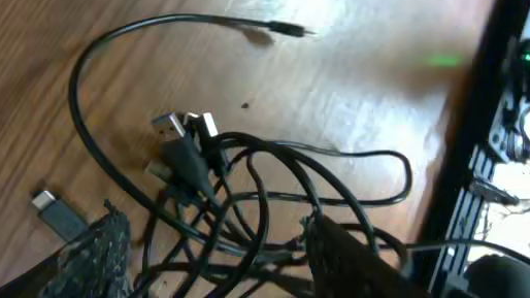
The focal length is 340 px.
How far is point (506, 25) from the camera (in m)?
0.37
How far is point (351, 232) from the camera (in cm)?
27.5
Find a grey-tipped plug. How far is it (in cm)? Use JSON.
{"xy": [55, 210], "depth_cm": 15.8}
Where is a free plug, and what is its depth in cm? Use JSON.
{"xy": [292, 29], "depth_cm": 21.8}
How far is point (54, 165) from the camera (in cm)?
15.8
